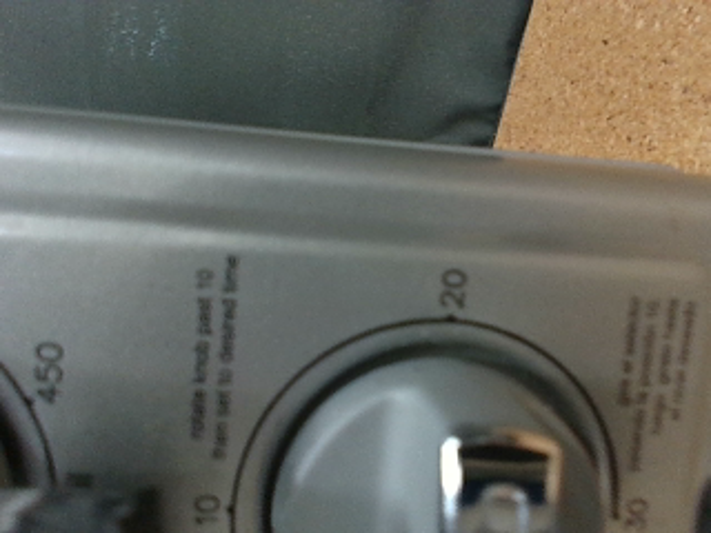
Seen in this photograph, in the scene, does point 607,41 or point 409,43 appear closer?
point 607,41

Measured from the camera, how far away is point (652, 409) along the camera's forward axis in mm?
78

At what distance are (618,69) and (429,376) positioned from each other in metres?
0.207

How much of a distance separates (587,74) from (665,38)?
0.147 ft

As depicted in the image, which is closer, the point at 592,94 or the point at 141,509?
the point at 141,509

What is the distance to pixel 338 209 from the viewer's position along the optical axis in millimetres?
70

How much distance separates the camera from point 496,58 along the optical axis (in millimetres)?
335

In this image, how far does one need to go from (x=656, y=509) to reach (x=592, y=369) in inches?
0.77

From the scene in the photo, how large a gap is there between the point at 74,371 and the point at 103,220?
0.61 inches

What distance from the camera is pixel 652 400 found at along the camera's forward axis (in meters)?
0.078

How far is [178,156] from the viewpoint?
2.67 inches

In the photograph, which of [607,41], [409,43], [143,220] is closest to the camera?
[143,220]

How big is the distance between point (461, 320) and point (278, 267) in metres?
0.020

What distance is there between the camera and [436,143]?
0.354 m

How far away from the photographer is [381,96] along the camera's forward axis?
34.1 cm

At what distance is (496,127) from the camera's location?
1.149 ft

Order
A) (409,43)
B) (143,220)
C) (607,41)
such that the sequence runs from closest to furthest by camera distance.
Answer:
(143,220), (607,41), (409,43)

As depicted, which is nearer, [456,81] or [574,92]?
[574,92]

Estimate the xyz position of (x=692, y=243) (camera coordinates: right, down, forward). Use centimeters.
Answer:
(3.6, -0.2, 7.6)

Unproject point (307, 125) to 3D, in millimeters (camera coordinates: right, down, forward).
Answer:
(-30, -71, 343)

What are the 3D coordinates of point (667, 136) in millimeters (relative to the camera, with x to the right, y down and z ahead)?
(94, -40, 214)

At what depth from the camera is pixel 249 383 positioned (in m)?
0.071

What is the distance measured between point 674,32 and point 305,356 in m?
0.194
